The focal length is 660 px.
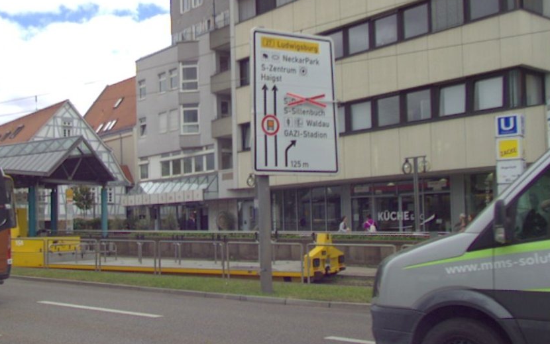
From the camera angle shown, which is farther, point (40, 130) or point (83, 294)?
point (40, 130)

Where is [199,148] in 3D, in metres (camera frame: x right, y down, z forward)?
(-5.17, -1.59, 44.62)

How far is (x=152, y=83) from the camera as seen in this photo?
49.0 m

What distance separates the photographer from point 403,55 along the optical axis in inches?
1260

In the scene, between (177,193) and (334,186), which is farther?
(177,193)

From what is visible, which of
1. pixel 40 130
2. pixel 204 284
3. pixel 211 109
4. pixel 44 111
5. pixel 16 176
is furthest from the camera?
pixel 44 111

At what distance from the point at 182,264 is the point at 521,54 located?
16.5 m

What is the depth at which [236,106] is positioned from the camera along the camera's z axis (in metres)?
40.3

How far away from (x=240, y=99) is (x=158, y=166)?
1133 centimetres

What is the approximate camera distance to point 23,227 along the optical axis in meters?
11.0

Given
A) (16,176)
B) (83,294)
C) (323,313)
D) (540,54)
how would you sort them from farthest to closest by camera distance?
(540,54) → (83,294) → (323,313) → (16,176)

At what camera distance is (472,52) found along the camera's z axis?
1165 inches

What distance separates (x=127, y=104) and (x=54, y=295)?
5675cm

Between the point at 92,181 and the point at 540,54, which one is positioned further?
the point at 92,181

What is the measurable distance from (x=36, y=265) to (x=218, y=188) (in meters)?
31.7

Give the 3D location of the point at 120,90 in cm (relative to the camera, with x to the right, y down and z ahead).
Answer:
(-1749, -906, 7380)

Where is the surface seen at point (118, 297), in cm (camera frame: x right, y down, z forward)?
(-335, 263, 1382)

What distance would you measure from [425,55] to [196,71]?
20754 millimetres

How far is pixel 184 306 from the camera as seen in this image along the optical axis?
41.8ft

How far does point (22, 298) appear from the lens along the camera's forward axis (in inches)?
518

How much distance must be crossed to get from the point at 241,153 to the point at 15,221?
29603mm

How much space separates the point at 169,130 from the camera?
47381 mm

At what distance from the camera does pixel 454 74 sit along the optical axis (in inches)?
1187
